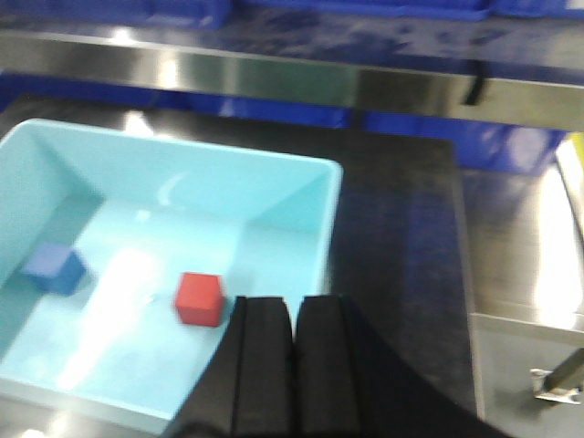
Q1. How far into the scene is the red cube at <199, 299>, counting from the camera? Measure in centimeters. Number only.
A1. 37.9

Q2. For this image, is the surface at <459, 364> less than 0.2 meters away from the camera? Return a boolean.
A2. False

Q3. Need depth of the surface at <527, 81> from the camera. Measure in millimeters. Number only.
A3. 514

